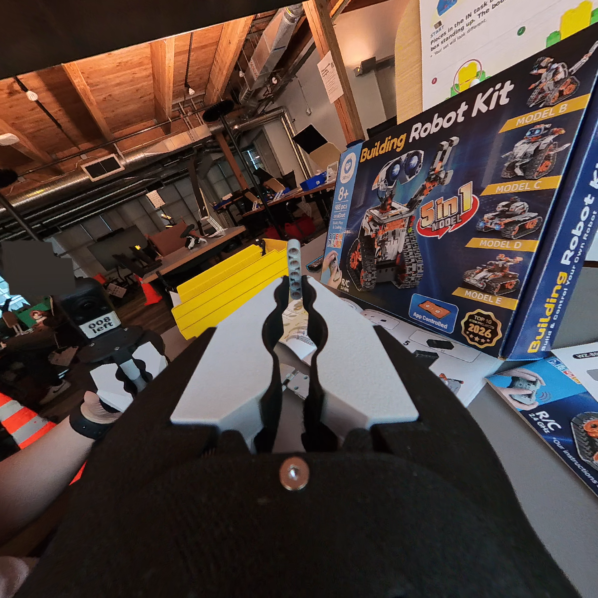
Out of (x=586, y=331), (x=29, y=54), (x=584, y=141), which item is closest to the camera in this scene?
(x=584, y=141)

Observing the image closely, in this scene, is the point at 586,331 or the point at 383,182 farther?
the point at 383,182

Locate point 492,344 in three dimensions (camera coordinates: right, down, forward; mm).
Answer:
(152, 36, 197)

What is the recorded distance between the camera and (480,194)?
0.690 ft

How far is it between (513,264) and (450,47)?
0.298 metres

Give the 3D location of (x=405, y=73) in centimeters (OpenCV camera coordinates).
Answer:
(14.8, -31.4, 34.8)

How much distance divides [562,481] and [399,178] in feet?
0.964

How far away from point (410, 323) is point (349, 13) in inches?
287.18

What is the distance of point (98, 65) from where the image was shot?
3.681 meters

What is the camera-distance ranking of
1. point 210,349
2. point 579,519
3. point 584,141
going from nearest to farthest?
1. point 210,349
2. point 579,519
3. point 584,141

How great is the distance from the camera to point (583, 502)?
139 mm

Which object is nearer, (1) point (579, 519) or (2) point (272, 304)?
(2) point (272, 304)

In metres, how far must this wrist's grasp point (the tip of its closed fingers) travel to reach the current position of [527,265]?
0.167

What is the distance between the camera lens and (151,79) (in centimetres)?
456.9

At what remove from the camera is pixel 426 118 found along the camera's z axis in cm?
26.5

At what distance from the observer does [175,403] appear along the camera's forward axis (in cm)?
6.8

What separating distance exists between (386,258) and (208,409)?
0.935ft

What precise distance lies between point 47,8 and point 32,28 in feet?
0.618

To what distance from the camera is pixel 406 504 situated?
0.151 ft

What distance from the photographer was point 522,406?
7.31 inches

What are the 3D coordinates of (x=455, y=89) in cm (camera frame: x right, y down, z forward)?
(19.0, -25.5, 30.6)

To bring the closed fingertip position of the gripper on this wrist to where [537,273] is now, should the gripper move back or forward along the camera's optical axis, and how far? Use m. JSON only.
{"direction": "forward", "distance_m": 0.022}

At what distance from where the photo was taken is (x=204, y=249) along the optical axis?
167.3 centimetres

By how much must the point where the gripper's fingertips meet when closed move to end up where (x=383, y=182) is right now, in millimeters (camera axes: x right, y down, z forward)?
(110, -136, 168)

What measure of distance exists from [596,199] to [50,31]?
3.380 meters

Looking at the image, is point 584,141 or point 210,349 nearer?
point 210,349

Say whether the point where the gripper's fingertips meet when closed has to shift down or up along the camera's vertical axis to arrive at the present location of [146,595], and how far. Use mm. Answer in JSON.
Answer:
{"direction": "down", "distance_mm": 57}
